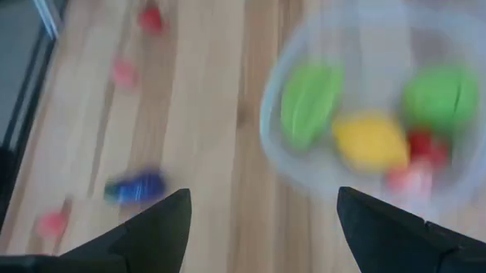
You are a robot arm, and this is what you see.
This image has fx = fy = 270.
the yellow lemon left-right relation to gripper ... right
